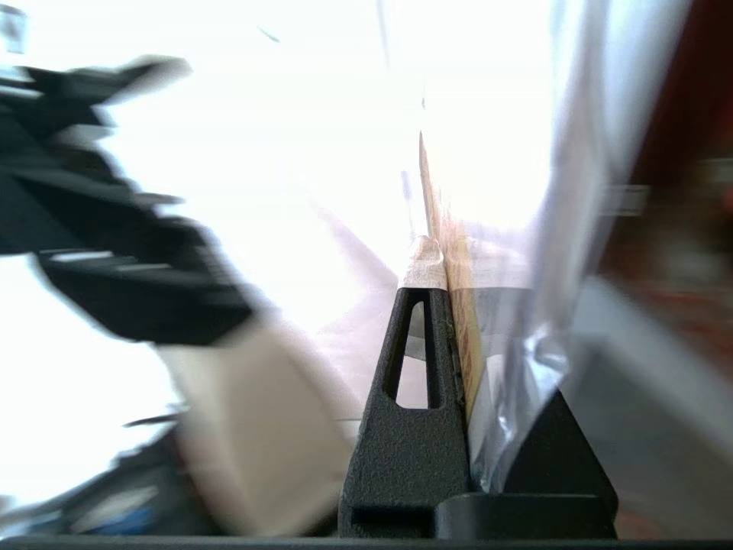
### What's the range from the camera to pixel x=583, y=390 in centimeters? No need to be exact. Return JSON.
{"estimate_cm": 63}

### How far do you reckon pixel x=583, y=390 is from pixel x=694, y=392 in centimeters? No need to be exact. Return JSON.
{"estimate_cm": 19}

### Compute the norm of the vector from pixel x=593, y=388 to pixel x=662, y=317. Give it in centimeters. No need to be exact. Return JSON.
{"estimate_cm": 18}

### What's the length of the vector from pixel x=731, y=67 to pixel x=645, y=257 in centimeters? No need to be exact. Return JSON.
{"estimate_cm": 20}

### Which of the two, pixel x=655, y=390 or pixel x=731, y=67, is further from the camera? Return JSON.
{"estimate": "pixel x=655, y=390"}

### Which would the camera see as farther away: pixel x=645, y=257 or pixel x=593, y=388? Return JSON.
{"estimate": "pixel x=593, y=388"}

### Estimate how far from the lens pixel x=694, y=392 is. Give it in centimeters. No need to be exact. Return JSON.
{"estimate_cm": 45}

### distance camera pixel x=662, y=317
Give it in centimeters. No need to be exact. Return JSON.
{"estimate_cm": 46}

